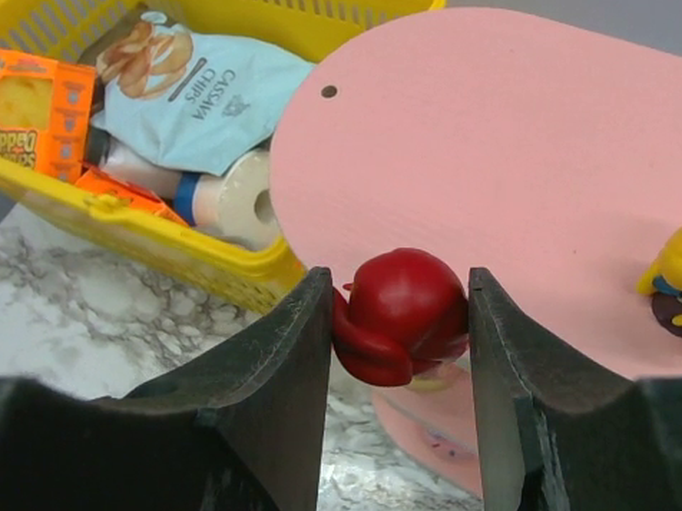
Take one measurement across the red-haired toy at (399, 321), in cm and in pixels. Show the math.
True size ≈ 3.1 cm
Endpoints: (370, 261), (425, 372)
Apparent size = √((425 − 370)² + (372 − 261)²) = 124 px
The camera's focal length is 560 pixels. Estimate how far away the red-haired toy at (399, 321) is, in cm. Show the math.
Depth = focal length × true size ÷ apparent size = 560 × 3.1 ÷ 124 = 14.0 cm
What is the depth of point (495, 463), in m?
0.08
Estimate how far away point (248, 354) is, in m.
0.09
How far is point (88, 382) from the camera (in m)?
0.58
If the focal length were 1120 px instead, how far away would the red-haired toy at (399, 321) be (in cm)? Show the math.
Depth = focal length × true size ÷ apparent size = 1120 × 3.1 ÷ 124 = 28.0 cm
